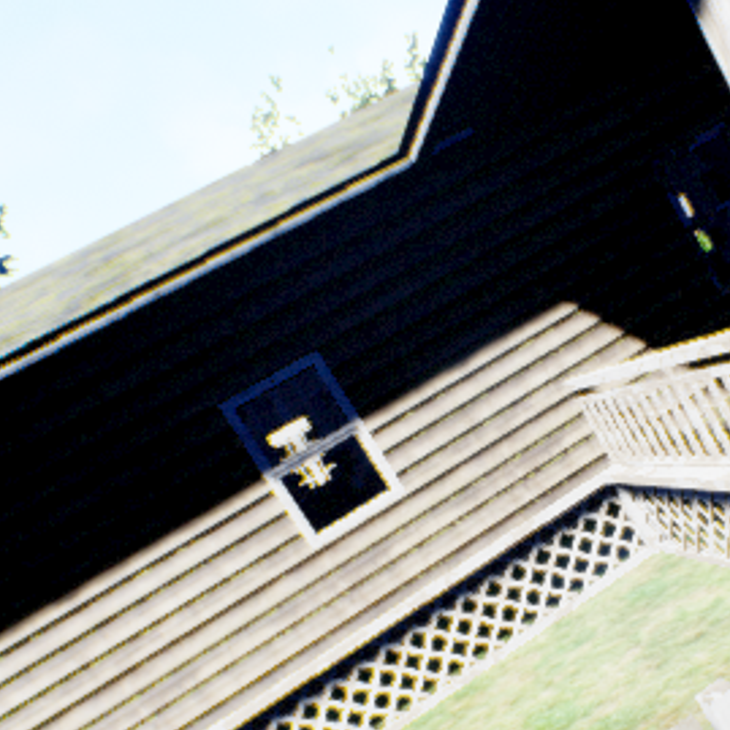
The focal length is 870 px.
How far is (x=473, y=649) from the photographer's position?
30.5 feet

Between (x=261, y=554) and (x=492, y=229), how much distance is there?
3877mm

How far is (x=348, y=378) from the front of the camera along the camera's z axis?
860 centimetres

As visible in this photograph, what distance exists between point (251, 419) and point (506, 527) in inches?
414

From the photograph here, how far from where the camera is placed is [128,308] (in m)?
7.31

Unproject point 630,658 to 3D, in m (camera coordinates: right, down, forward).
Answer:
(2.15, 2.40, 6.62)

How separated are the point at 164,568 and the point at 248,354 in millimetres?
2099

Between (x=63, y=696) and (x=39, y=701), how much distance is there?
7.7 inches

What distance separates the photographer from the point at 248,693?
8.21 m

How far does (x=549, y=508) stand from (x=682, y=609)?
6.26ft

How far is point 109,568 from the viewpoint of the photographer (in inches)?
326

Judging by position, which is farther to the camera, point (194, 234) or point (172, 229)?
point (172, 229)

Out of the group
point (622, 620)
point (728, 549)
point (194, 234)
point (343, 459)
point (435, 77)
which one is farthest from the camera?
point (343, 459)

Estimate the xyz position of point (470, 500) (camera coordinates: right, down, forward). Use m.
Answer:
(1.06, 1.36, 8.55)

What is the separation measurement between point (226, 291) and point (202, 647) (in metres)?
3.27

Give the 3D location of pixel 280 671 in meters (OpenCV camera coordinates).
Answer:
(-0.77, 2.91, 8.25)

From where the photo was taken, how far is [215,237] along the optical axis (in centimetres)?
785

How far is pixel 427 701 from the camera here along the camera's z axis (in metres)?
8.37

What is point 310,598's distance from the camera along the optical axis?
8343mm

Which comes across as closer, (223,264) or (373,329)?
(223,264)

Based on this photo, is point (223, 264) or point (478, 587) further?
point (478, 587)

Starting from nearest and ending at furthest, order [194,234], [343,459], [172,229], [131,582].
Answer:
[131,582], [194,234], [172,229], [343,459]

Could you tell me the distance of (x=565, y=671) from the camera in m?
7.18
